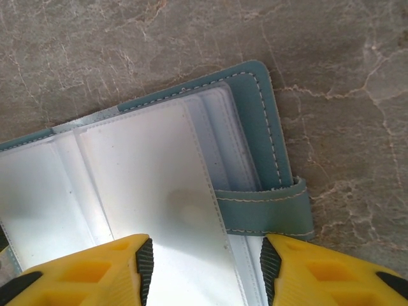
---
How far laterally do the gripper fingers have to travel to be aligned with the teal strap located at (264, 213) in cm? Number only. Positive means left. -1.9
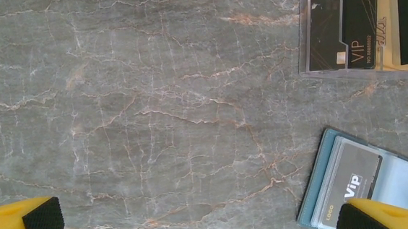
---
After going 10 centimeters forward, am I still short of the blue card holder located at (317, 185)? yes
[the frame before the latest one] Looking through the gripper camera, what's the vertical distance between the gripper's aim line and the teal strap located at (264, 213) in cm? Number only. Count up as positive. +1.8
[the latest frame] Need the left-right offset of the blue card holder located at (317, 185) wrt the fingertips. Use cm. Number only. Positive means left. -12.0
